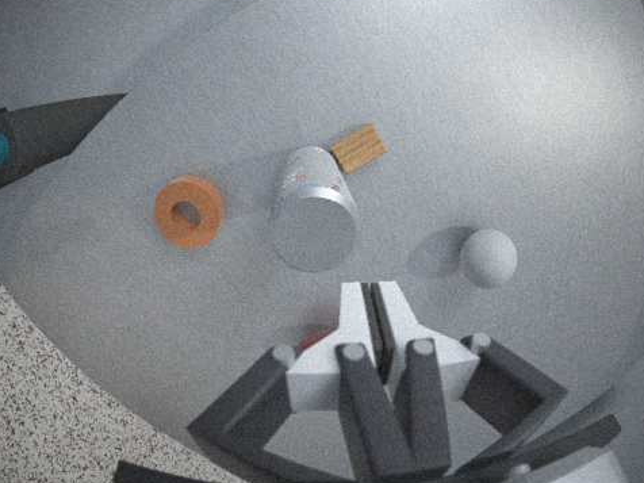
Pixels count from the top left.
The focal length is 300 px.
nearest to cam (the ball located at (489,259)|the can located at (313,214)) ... the can
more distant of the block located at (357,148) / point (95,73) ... point (95,73)
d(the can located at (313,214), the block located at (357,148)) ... 127 mm
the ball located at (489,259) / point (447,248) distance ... 63 mm
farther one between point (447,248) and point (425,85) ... point (447,248)
